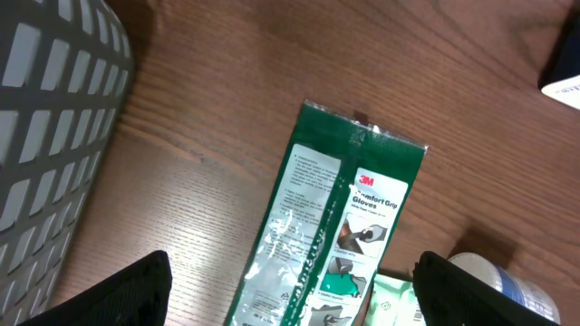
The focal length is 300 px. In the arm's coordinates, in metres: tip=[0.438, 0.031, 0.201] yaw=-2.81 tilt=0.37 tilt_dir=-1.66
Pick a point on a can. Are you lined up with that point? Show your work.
Can: pixel (520, 290)
Spot straight below the gripper: (259, 172)
Offset right in the picture ~ 0.251 m
Offset up in the picture ~ -0.112 m
Picture right, in the arm's axes = (cos(yaw), sin(yaw)) = (cos(-2.81), sin(-2.81)) = (-0.946, -0.326)
Picture up, in the arm's axes = (-sin(yaw), cos(yaw)) = (0.326, -0.946)
Move = offset right * picture right + offset up * picture up = 0.251 * (-0.946, -0.326) + (-0.112) * (0.326, -0.946) = (-0.274, 0.024) m
Goal = tip + move = (0.438, 0.031) + (-0.274, 0.024) = (0.164, 0.055) m
Length of the move = sqrt((-0.274)**2 + 0.024**2) = 0.275 m
Lined up (within 0.02 m)? 0.275 >= 0.02, so no
